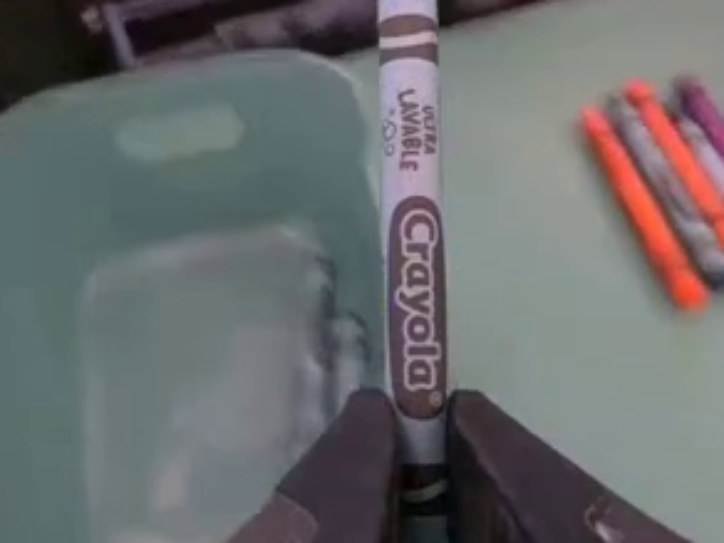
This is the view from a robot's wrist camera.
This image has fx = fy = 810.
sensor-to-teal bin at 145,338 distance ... 208 mm
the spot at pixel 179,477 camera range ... 183 mm
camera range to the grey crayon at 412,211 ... 105 mm
